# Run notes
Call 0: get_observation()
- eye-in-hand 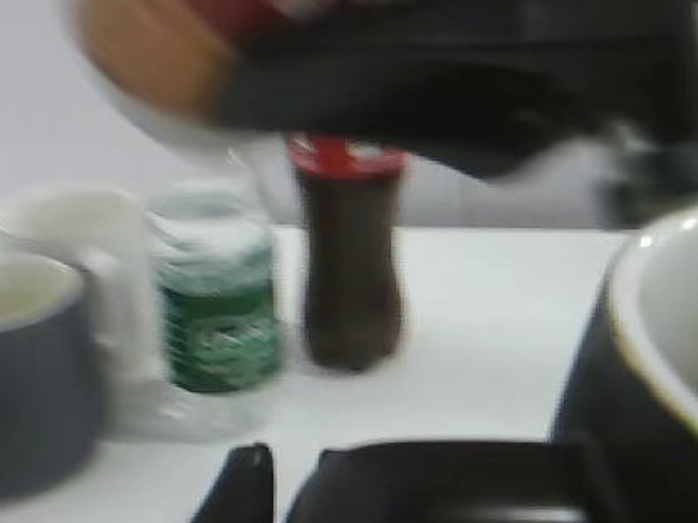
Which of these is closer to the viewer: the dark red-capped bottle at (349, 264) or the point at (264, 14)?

the point at (264, 14)

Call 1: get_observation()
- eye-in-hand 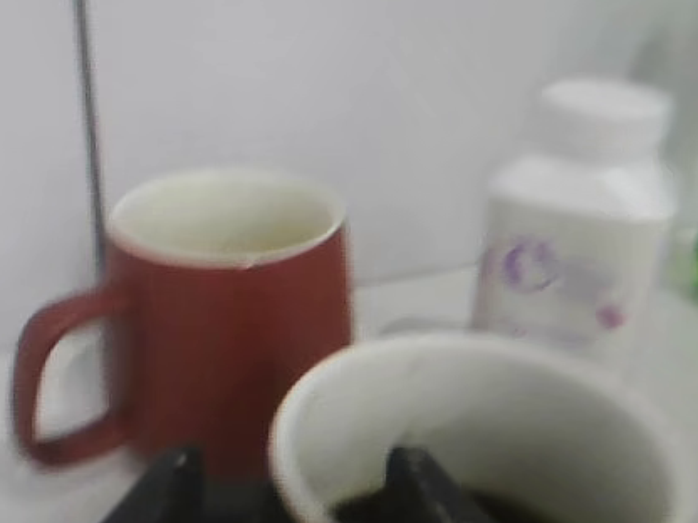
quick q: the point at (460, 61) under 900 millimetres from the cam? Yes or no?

yes

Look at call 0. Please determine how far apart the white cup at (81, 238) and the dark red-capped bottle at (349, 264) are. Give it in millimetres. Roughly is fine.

137 millimetres

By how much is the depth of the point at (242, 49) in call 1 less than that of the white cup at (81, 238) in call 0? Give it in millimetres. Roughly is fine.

67 millimetres

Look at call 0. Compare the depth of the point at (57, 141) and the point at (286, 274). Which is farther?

the point at (57, 141)

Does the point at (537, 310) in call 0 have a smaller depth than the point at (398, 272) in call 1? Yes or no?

no

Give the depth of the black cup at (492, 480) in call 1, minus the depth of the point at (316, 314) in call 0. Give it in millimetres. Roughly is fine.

-231 millimetres

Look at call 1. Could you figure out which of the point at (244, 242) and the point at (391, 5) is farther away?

the point at (391, 5)

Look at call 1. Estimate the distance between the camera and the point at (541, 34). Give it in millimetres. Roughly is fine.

402 millimetres

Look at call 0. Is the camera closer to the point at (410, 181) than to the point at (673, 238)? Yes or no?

no

